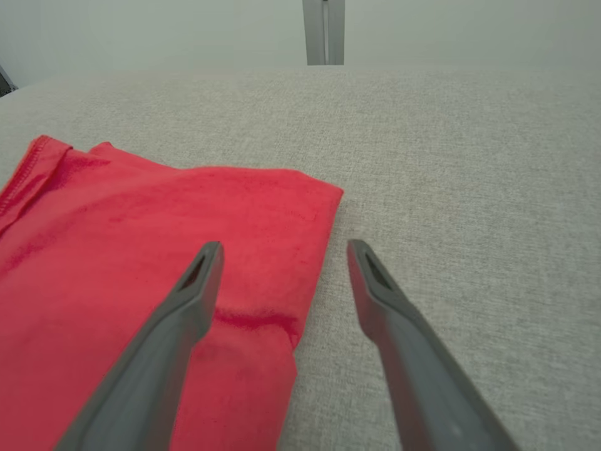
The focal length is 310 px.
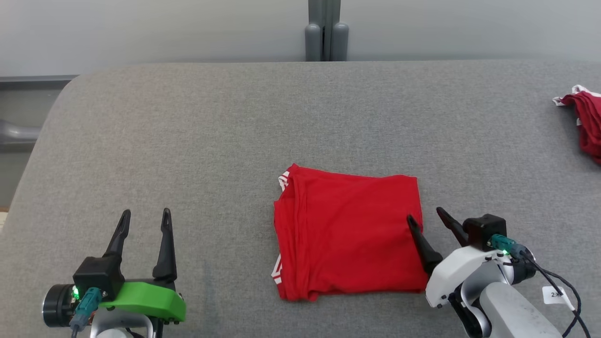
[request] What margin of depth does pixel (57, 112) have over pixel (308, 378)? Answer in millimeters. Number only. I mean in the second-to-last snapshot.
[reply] 200
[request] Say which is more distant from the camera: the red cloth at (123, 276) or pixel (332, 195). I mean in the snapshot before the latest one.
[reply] pixel (332, 195)
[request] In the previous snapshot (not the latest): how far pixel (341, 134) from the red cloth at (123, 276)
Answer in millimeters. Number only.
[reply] 181
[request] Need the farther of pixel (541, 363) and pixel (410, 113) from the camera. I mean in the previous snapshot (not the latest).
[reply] pixel (410, 113)
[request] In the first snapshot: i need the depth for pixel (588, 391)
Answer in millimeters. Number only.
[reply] 122
